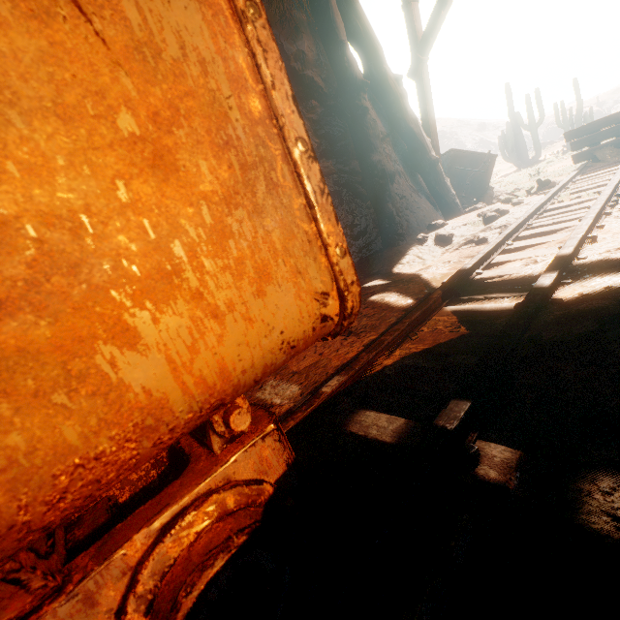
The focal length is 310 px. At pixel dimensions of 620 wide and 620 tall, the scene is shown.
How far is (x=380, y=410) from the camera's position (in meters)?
1.59

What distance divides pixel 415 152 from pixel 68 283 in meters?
6.42

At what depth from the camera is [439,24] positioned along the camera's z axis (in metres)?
5.52

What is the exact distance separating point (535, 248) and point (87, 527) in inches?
143

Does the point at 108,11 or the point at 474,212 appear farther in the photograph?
the point at 474,212

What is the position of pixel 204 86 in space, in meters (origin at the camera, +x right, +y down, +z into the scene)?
(-0.17, -0.37, 0.51)

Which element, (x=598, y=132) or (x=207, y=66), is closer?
(x=207, y=66)

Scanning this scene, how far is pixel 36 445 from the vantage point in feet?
1.20

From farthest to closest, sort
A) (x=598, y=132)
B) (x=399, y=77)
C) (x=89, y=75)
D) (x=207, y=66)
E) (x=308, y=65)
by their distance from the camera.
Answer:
(x=598, y=132), (x=399, y=77), (x=308, y=65), (x=207, y=66), (x=89, y=75)

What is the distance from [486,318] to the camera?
6.66ft

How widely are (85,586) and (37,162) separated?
0.74m

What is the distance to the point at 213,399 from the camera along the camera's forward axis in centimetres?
52

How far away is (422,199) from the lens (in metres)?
5.82

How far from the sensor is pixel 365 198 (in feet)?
17.2

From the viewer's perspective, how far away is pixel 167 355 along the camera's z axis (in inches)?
17.9

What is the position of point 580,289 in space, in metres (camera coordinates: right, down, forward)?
(1.58, -0.12, 1.81)

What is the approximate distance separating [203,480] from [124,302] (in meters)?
0.51

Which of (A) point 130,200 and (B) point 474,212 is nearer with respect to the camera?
(A) point 130,200

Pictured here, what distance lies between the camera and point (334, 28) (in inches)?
171

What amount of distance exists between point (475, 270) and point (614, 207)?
1.65 metres

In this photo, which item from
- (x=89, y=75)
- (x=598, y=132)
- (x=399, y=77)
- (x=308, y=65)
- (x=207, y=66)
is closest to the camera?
(x=89, y=75)

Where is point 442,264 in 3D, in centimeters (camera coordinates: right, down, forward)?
(154, -52, 361)

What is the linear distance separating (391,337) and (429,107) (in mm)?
6320
